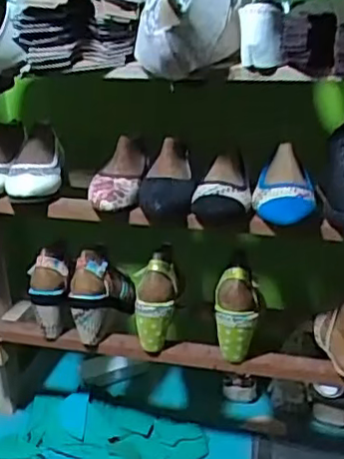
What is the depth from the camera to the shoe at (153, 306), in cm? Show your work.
Opposite edges: (155, 251), (157, 352)
Actual span across the view: about 16.9 cm
Span in pixels = sqrt((157 - 155)^2 + (352 - 251)^2) = 101 px
Focal length: about 620 px
Depth = focal length * actual span / span in pixels = 620 * 16.9 / 101 = 103.7 cm
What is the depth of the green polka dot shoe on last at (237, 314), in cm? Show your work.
Opposite edges: (237, 265), (237, 363)
Actual span across the view: about 15.5 cm
Span in pixels = 363 - 265 = 98 px
Depth = focal length * actual span / span in pixels = 620 * 15.5 / 98 = 98.1 cm
